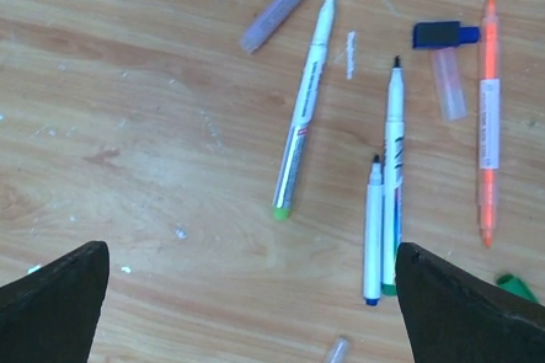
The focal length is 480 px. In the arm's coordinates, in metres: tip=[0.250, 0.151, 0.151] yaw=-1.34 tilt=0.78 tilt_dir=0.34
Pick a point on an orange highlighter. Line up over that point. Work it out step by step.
Orange highlighter: pixel (489, 85)
Spot straight below the gripper: (267, 201)
Gap right in the image ~ 0.120 m
Gap up in the image ~ 0.066 m
Image right, in the arm's axes = (cos(yaw), sin(yaw)) = (cos(-1.34), sin(-1.34)) = (0.229, -0.973)
Image up, in the arm's axes = (-sin(yaw), cos(yaw)) = (0.973, 0.229)
Move = gap right * image right + gap up * image up = 0.120 * (0.229, -0.973) + 0.066 * (0.973, 0.229) = (0.092, -0.102) m
Goal = tip + move = (0.250, 0.151) + (0.092, -0.102) = (0.342, 0.049) m
Distance to move = sqrt(0.092**2 + (-0.102)**2) = 0.137 m
Lined up before moving (within 0.02 m)? 0.137 >= 0.02, so no
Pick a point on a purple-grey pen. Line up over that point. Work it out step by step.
Purple-grey pen: pixel (267, 21)
Spot straight below the gripper: (267, 201)
Gap right in the image ~ 0.000 m
Gap up in the image ~ 0.102 m
Image right, in the arm's axes = (cos(yaw), sin(yaw)) = (cos(-1.34), sin(-1.34)) = (0.229, -0.973)
Image up, in the arm's axes = (-sin(yaw), cos(yaw)) = (0.973, 0.229)
Move = gap right * image right + gap up * image up = 0.000 * (0.229, -0.973) + 0.102 * (0.973, 0.229) = (0.099, 0.023) m
Goal = tip + move = (0.250, 0.151) + (0.099, 0.023) = (0.349, 0.174) m
Distance to move = sqrt(0.099**2 + 0.023**2) = 0.102 m
Lined up before moving (within 0.02 m)? 0.102 >= 0.02, so no
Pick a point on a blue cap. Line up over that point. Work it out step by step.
Blue cap: pixel (432, 33)
Spot straight below the gripper: (267, 201)
Gap right in the image ~ 0.089 m
Gap up in the image ~ 0.093 m
Image right, in the arm's axes = (cos(yaw), sin(yaw)) = (cos(-1.34), sin(-1.34)) = (0.229, -0.973)
Image up, in the arm's axes = (-sin(yaw), cos(yaw)) = (0.973, 0.229)
Move = gap right * image right + gap up * image up = 0.089 * (0.229, -0.973) + 0.093 * (0.973, 0.229) = (0.111, -0.065) m
Goal = tip + move = (0.250, 0.151) + (0.111, -0.065) = (0.361, 0.086) m
Distance to move = sqrt(0.111**2 + (-0.065)**2) = 0.129 m
Lined up before moving (within 0.02 m)? 0.129 >= 0.02, so no
